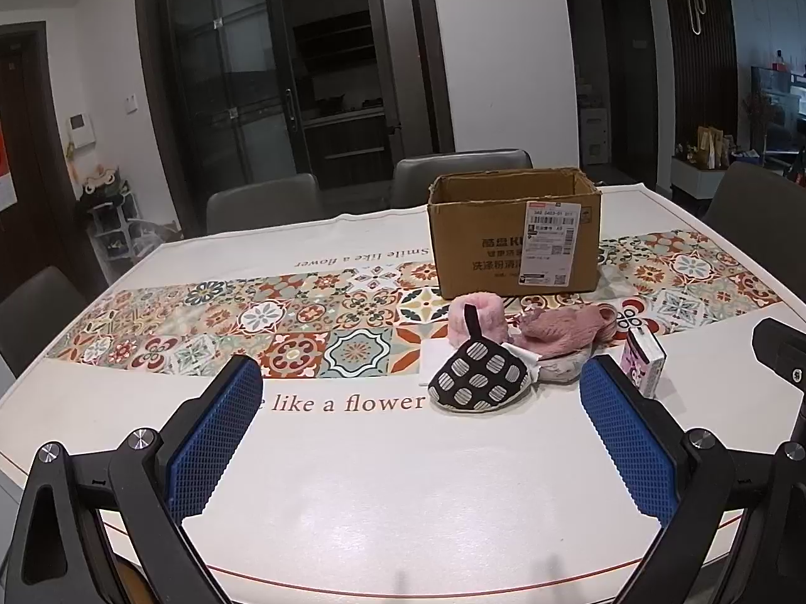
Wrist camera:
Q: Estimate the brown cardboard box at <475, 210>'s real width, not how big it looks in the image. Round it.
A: Roughly 23 cm
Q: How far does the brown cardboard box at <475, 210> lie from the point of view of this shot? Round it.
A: Roughly 50 cm
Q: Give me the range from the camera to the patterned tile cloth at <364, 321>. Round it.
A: Roughly 55 cm
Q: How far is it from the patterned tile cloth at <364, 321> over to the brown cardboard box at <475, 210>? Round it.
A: Roughly 22 cm
